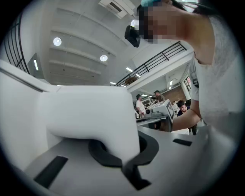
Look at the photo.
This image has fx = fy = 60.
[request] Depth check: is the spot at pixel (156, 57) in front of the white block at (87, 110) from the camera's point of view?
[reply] no
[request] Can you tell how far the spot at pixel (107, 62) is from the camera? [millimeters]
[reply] 3570 millimeters
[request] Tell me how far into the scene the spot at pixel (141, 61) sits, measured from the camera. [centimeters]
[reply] 299.6 centimeters
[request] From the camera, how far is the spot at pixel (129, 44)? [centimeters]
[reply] 262.7 centimeters
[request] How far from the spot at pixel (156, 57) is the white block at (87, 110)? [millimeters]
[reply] 3416 millimeters
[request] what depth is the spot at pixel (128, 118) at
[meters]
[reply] 0.059 meters
